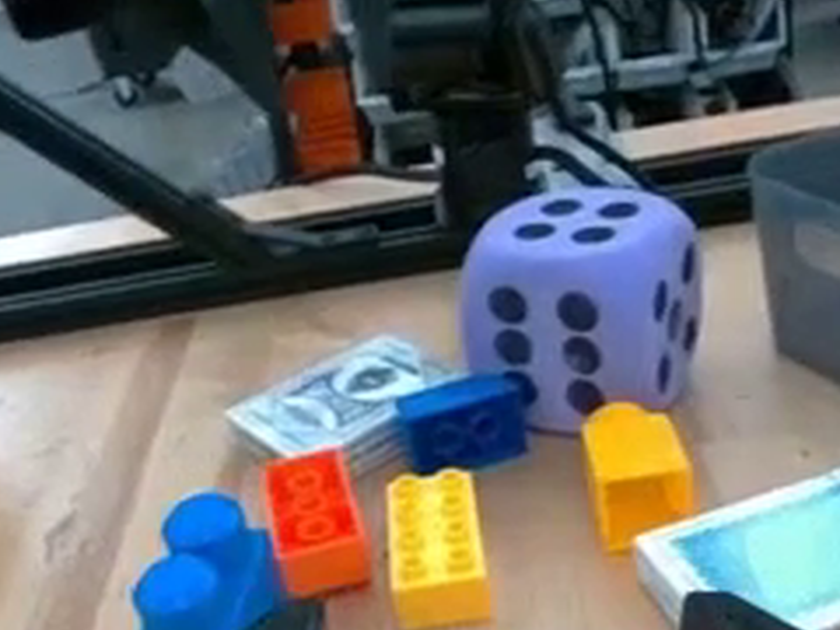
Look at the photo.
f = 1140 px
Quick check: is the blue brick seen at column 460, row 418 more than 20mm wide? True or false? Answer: True
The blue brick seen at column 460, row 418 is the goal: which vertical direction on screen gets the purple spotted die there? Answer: down
